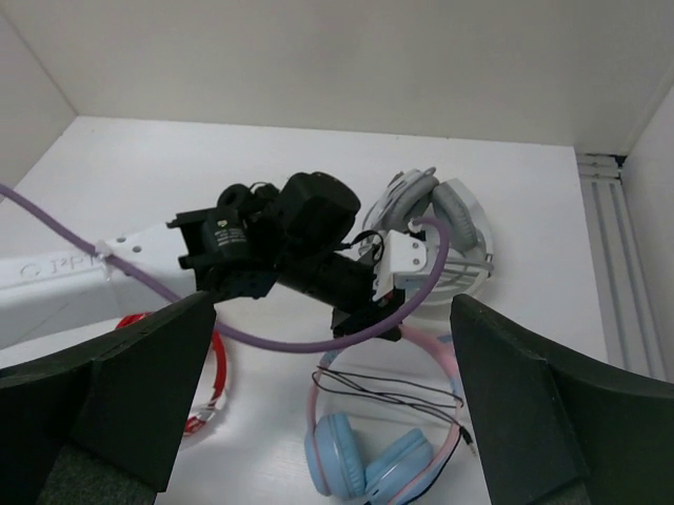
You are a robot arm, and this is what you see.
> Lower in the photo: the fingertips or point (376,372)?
Point (376,372) is lower in the photo.
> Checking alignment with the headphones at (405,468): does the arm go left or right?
Hmm, right.
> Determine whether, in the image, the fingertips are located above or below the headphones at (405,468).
The fingertips appear above the headphones at (405,468) in the image.
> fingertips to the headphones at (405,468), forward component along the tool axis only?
Approximately 0.5 in.
